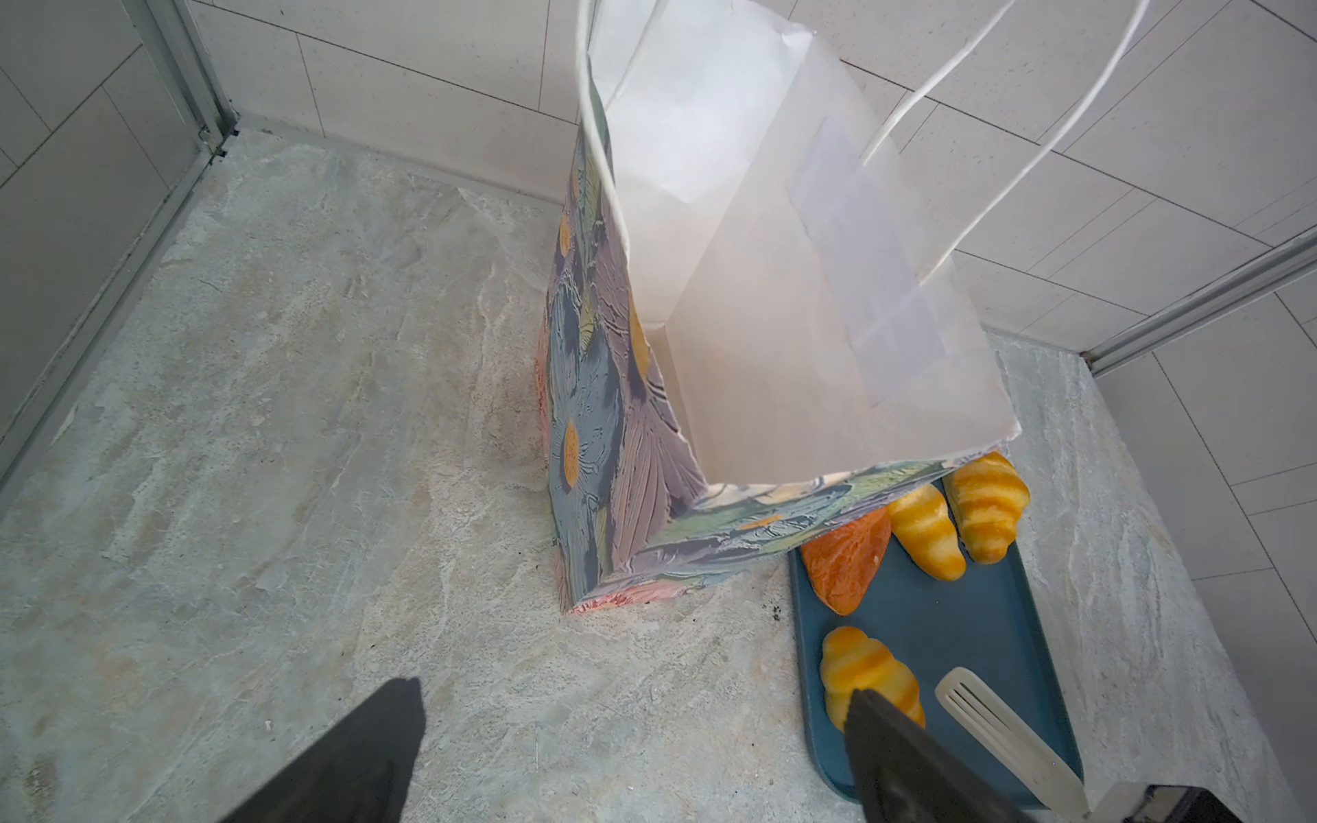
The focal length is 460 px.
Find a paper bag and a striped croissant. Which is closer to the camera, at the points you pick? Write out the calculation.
Paper bag: at (606, 457), depth ~ 18.7 cm
Striped croissant: at (865, 670), depth ~ 34.5 cm
Depths: 18.7 < 34.5
Closer: paper bag
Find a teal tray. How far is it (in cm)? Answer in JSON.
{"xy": [948, 627], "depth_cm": 43.0}
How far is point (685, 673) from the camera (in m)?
0.35
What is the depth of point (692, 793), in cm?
31.7
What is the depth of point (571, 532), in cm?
28.0
